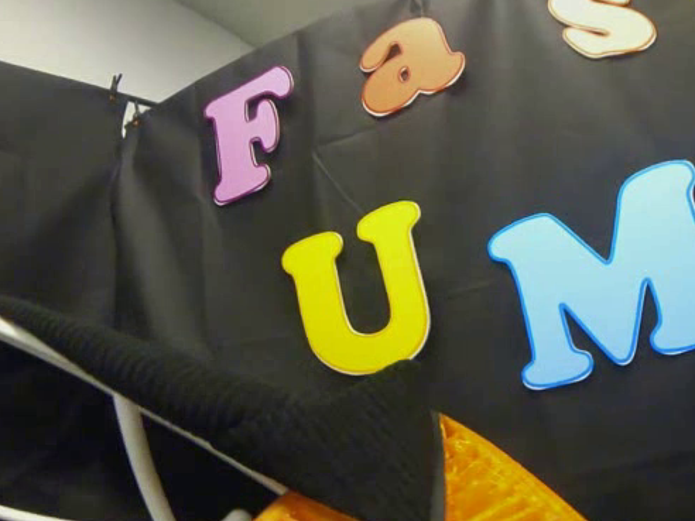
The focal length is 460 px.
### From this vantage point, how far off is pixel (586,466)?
51.5 centimetres

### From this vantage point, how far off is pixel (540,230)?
63.3 centimetres

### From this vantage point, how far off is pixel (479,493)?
9.3 centimetres

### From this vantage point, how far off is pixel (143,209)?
108.4 centimetres

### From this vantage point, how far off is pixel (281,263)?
85.9 centimetres

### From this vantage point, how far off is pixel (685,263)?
50.4 centimetres

